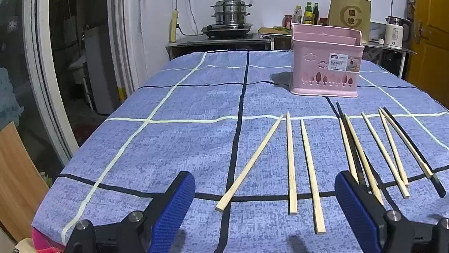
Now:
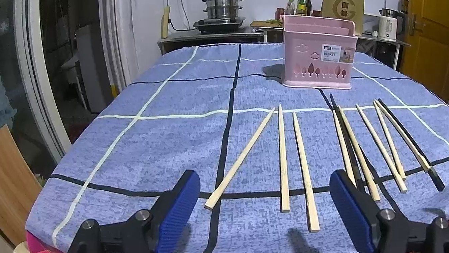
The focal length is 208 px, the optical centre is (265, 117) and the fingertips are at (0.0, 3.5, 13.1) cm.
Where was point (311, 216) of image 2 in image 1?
[318, 219]
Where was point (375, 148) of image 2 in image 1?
[380, 155]
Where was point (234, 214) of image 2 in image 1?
[244, 216]
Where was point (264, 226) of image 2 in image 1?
[273, 228]
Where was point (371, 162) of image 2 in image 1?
[375, 168]
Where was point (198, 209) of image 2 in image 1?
[209, 211]
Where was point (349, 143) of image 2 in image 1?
[354, 150]
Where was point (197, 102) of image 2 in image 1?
[207, 107]
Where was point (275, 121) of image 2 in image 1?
[283, 128]
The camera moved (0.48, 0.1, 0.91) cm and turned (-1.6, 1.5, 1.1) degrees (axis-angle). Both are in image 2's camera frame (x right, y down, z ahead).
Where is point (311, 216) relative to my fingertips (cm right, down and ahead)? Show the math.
Match in image 1: (318, 219)
Lens distortion: too large to triangulate
Depth ≈ 15.4 cm
Right of the camera ≈ 3.8 cm
Down from the camera ≈ 8.2 cm
From the fingertips = (right, down, depth) - fingertips = (3.8, 8.2, 15.4) - (0.0, 3.5, 13.1) = (3.8, 4.7, 2.3) cm
Between the fingers? no
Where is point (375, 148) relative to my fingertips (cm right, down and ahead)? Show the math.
Match in image 1: (380, 155)
Lens distortion: too large to triangulate
Depth ≈ 23.5 cm
Right of the camera ≈ 13.9 cm
Down from the camera ≈ 4.0 cm
From the fingertips = (right, down, depth) - fingertips = (13.9, 4.0, 23.5) - (0.0, 3.5, 13.1) = (13.9, 0.5, 10.4) cm
Between the fingers? no
